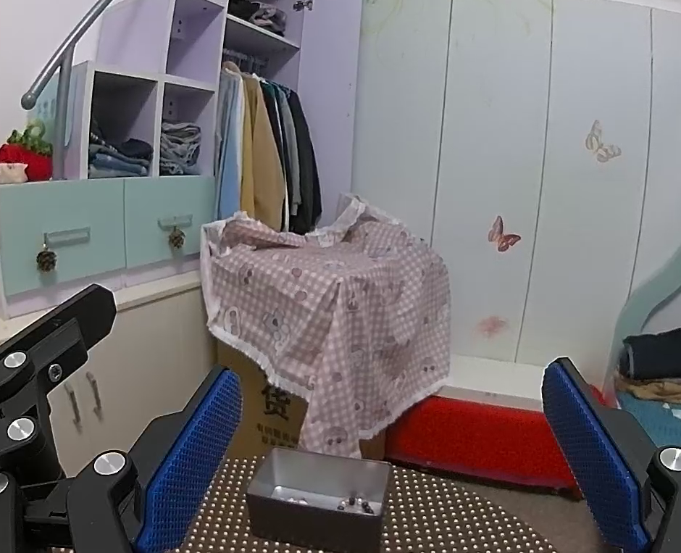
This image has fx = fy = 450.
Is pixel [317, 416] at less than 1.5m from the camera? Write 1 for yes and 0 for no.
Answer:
1
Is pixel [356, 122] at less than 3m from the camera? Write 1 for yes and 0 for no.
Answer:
1
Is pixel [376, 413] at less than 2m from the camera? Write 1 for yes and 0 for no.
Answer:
1
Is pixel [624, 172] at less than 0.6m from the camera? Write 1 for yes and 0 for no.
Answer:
0
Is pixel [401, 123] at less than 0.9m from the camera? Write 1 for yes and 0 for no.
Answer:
0
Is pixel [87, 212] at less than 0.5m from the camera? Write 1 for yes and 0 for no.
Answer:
0
